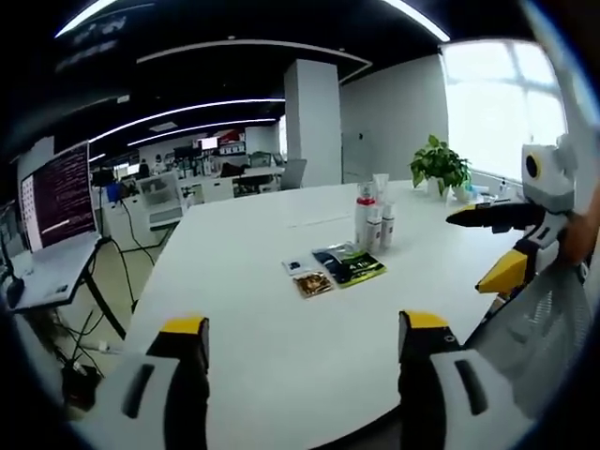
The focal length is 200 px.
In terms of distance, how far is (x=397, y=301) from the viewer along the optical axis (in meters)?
0.302

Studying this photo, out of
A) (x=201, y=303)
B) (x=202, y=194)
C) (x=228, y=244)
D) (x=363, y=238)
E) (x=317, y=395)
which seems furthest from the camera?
(x=202, y=194)

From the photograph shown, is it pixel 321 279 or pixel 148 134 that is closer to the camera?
pixel 321 279

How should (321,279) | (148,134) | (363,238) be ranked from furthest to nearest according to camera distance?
(148,134) → (363,238) → (321,279)

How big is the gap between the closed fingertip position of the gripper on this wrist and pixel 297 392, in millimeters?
152

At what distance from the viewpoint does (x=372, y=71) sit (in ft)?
8.526

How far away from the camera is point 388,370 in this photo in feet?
0.599

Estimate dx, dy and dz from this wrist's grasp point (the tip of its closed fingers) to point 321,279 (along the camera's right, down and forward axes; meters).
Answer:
(0.037, 0.058, 0.257)

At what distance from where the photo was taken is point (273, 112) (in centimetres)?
508.6

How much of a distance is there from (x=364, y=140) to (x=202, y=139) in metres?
3.972

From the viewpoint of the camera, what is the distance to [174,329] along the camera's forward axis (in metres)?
0.077

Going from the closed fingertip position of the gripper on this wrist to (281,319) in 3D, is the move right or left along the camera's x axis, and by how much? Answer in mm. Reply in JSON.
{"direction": "left", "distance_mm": 32}

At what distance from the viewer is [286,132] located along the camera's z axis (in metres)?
3.137

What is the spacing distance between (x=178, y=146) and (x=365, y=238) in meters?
6.042

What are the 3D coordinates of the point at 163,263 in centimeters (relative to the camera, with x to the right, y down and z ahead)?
(-38.4, 10.6, 43.7)

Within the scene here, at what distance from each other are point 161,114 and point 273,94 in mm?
2859

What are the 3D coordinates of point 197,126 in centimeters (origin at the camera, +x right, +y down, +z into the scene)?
(-306.1, -285.7, 459.2)

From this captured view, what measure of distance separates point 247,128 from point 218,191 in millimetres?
3681

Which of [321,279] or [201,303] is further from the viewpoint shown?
[321,279]

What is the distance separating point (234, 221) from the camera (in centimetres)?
72.9

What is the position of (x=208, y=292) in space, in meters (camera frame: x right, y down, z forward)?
(-0.189, 0.133, 0.347)

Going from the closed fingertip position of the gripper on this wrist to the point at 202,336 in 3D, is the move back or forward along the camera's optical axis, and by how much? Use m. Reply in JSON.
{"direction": "back", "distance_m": 0.044}

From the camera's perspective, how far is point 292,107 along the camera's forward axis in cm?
277.7

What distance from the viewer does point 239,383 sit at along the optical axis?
0.176m

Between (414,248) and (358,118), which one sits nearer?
(414,248)

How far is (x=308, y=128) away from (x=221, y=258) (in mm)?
2792

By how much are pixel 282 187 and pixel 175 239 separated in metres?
1.953
